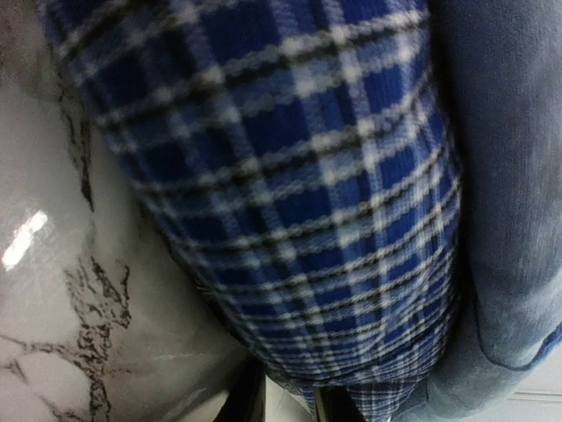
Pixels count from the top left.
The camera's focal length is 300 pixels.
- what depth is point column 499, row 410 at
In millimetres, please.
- 553 mm.
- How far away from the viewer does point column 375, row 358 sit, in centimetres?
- 6.4 cm.
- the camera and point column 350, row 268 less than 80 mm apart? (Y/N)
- Y.
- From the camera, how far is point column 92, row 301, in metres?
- 0.048 m.
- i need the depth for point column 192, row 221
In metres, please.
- 0.042 m.
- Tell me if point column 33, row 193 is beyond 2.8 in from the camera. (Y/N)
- N.
